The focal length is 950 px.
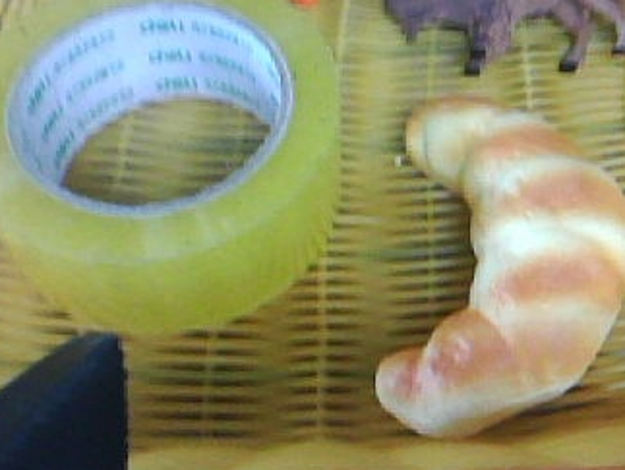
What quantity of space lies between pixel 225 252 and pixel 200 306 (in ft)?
0.08

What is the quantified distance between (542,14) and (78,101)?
0.17m

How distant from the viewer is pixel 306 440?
0.28m

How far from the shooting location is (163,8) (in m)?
0.31

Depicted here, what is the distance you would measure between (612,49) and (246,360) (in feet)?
0.54

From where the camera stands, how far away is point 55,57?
0.998 feet

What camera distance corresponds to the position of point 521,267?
0.27 m

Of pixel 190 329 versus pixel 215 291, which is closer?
pixel 215 291

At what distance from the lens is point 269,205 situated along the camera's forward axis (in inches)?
10.55

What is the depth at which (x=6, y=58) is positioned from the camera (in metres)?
0.30

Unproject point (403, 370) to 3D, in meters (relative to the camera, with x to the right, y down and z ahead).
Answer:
(0.026, 0.039, 0.274)

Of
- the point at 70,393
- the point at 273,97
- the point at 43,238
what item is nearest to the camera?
the point at 70,393

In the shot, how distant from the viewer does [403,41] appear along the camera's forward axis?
34.9cm

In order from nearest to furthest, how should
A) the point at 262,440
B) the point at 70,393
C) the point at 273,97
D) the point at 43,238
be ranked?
the point at 70,393, the point at 43,238, the point at 262,440, the point at 273,97

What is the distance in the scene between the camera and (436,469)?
0.717 feet

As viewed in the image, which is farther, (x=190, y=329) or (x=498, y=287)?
(x=190, y=329)

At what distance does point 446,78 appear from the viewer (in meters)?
0.34

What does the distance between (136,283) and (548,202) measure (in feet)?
0.39

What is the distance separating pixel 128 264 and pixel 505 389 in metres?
0.11

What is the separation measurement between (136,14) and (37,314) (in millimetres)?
100

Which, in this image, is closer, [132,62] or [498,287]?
[498,287]

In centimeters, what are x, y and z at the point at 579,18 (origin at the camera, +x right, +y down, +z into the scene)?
(9.7, -7.9, 33.7)

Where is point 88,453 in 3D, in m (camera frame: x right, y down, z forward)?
(-0.024, 0.023, 0.108)
